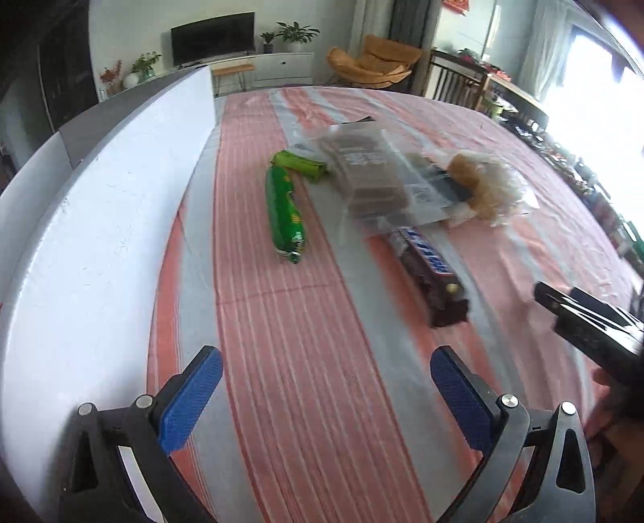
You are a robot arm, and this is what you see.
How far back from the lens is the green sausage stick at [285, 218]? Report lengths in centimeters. Depth: 16.4 cm.
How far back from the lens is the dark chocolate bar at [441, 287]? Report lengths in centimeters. Depth: 14.7 cm.
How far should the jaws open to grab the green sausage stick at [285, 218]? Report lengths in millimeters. Approximately 21 mm.
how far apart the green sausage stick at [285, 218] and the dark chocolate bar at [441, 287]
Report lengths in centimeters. Around 11.4 cm, point to point.
